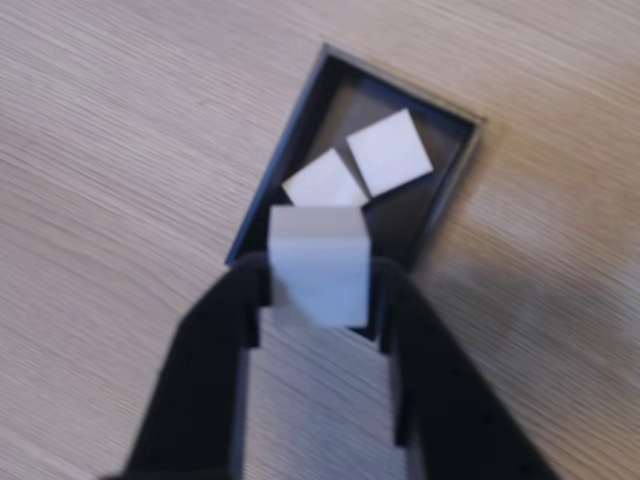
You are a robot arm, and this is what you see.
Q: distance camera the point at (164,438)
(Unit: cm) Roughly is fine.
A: Roughly 7 cm from the viewpoint.
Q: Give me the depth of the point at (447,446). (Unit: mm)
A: The depth is 64 mm.
